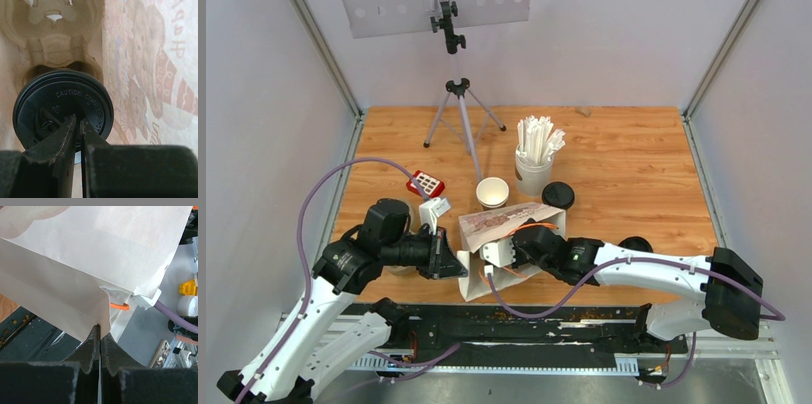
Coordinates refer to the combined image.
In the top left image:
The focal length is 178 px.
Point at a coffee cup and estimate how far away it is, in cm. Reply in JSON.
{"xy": [52, 99], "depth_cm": 14.2}
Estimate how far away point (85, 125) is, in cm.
11.7
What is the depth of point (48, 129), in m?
0.15
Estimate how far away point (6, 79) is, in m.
0.22
